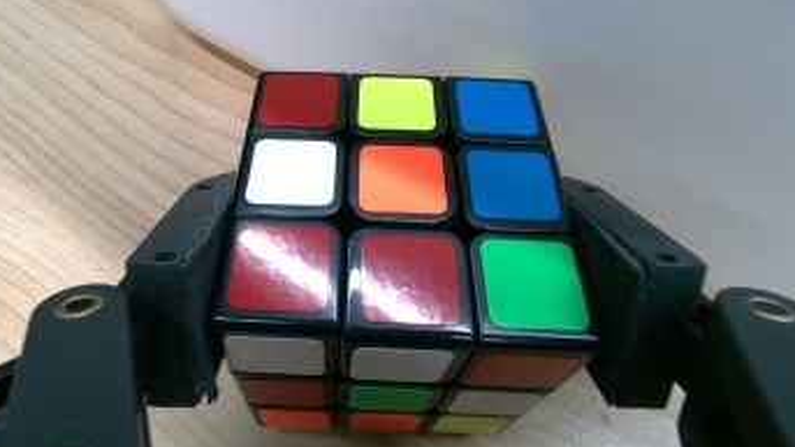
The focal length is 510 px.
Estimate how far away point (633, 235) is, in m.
0.076
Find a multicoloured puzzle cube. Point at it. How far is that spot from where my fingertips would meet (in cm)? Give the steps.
Where the fingertips would meet: pixel (388, 221), depth ≈ 11.2 cm
Multicoloured puzzle cube: pixel (402, 320), depth ≈ 7.4 cm
Ahead = object depth - fingertip depth = 7.4 - 11.2 = -3.8 cm
Right of the fingertips ≈ -0.1 cm
Down from the fingertips ≈ 1.2 cm
Total distance = √(ahead² + right² + down²) = √((-3.8)² + (-0.1)² + 1.2²) = 4.0 cm
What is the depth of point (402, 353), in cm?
7.5
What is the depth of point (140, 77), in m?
0.185
